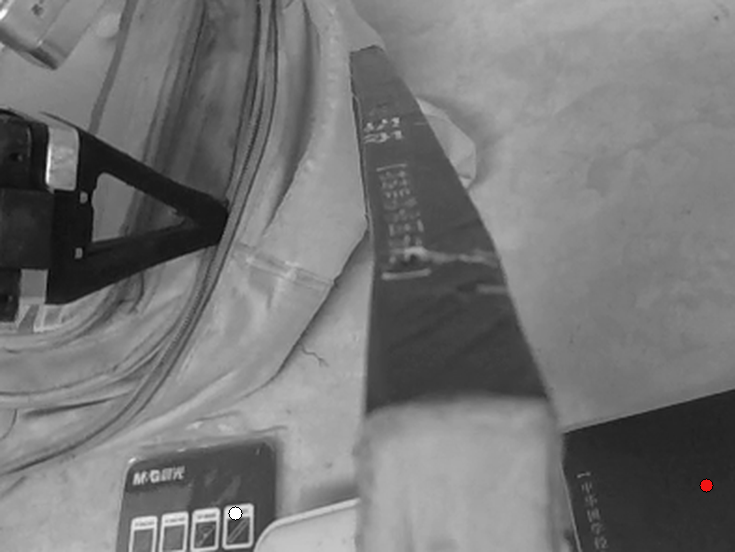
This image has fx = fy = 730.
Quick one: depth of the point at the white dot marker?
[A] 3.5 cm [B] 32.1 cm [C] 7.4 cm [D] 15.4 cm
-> B
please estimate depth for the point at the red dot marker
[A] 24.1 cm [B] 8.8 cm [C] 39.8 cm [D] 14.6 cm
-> A
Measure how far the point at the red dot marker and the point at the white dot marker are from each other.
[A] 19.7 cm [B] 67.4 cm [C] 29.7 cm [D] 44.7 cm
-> A
